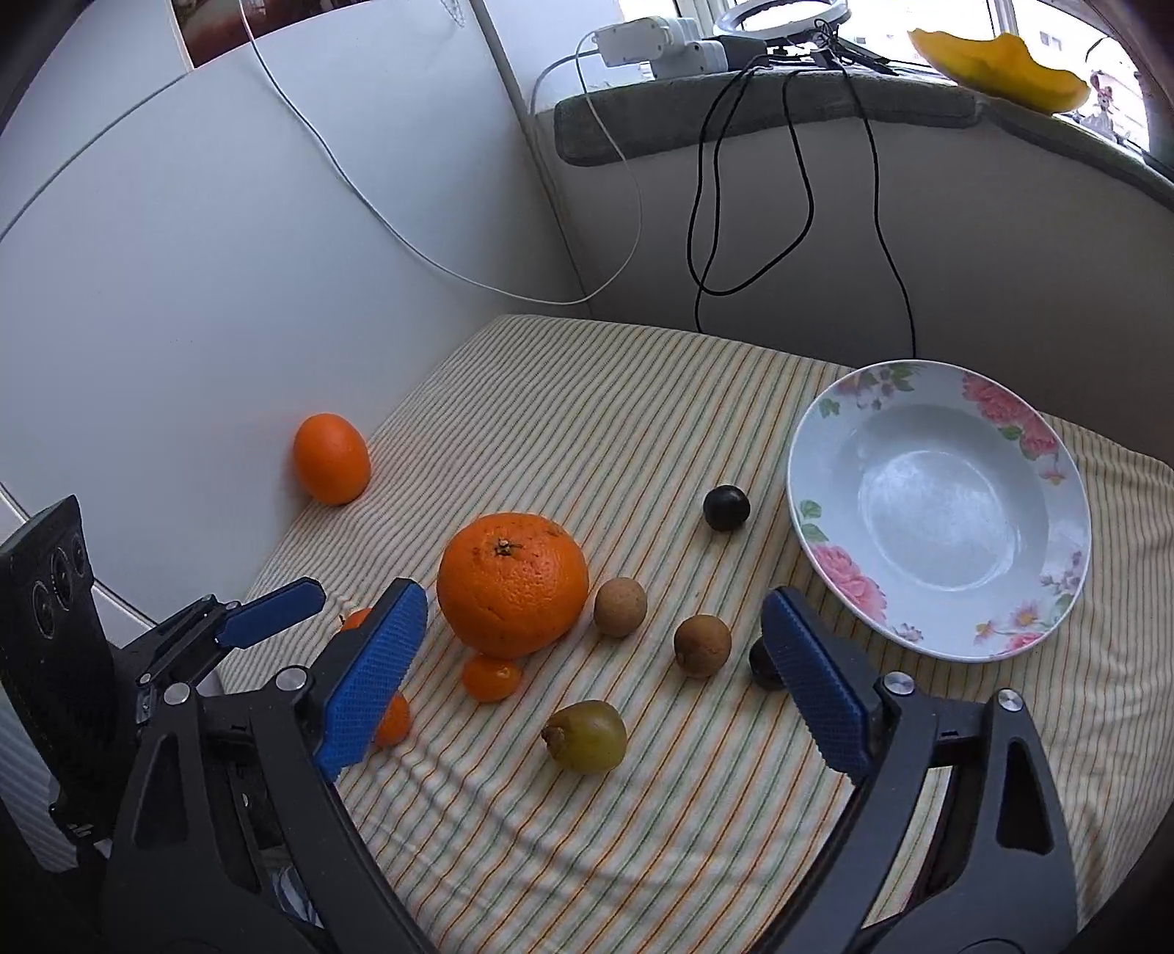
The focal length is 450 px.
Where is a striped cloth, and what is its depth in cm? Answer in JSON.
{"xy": [593, 425], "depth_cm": 30.2}
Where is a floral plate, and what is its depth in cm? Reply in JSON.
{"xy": [939, 505], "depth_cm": 18.4}
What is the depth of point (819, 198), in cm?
30.4
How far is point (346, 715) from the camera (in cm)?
6.4
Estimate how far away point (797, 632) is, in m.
0.09
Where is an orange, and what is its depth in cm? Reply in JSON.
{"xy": [511, 581], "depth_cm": 18.0}
